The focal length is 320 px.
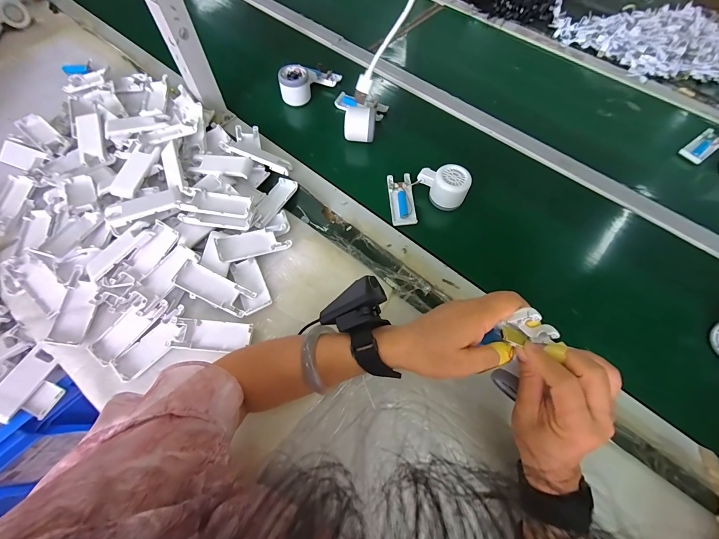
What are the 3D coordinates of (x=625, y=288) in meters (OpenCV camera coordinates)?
(0.484, 0.034, 0.578)

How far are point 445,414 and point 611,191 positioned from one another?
20.27 inches

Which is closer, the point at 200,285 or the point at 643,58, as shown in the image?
the point at 200,285

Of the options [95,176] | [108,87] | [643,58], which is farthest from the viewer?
[643,58]

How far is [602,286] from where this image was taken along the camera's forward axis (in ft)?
2.007

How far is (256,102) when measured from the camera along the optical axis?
0.634 m

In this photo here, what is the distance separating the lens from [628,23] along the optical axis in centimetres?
70.2

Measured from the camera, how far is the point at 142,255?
0.443 metres

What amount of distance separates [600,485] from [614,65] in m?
0.842

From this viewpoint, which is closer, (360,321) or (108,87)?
(360,321)

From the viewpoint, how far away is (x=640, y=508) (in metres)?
0.341

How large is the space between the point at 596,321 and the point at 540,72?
546 mm

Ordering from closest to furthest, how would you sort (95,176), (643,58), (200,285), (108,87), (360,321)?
(360,321), (200,285), (95,176), (108,87), (643,58)

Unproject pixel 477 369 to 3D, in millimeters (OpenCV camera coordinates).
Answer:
(100, 85, 269)

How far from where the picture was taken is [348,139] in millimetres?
592

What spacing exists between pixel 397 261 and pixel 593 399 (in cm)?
29.3

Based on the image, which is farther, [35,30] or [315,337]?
[35,30]

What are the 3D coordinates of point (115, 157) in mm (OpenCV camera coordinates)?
(-416, -191, 542)

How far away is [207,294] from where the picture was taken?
426 millimetres

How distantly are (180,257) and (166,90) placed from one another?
0.361 metres

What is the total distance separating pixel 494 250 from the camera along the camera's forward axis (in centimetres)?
80.3

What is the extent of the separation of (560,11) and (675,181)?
20.78 inches

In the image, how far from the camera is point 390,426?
0.388 metres
